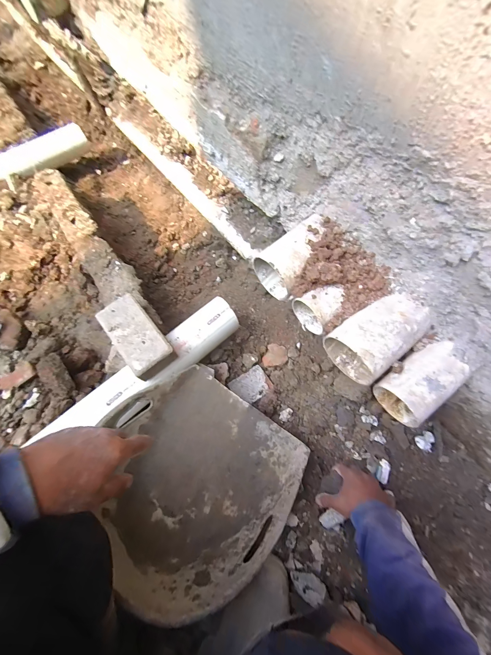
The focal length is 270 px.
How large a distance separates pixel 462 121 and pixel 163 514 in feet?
2.637

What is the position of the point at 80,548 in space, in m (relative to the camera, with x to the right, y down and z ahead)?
(-0.190, 0.256, 0.311)

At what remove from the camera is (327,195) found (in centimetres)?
56.2

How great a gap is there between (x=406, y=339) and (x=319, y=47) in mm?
491

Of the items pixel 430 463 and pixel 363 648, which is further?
pixel 430 463

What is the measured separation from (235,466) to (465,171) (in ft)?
2.149

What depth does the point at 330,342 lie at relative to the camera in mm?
552

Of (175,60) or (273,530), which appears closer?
(273,530)

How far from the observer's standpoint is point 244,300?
94.1 centimetres

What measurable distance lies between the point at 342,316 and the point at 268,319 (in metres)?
0.395

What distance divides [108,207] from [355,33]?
3.976 feet

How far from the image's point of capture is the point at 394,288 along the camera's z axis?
50.1cm

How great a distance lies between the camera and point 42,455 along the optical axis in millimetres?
246

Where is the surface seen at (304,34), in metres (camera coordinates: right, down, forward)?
(0.094, -0.464, 0.425)

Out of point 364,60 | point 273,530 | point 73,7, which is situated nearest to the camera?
point 364,60

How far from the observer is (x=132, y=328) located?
0.669 meters

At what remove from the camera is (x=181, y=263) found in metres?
1.066

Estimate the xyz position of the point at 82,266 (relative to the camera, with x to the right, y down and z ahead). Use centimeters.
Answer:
(-51.6, -19.5, 85.1)

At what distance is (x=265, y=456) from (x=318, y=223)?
0.516 meters

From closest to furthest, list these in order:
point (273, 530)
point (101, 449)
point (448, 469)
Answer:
point (101, 449)
point (273, 530)
point (448, 469)

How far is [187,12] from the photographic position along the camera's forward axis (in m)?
0.606

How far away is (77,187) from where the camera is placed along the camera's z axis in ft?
4.158

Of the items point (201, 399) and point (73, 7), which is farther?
point (73, 7)
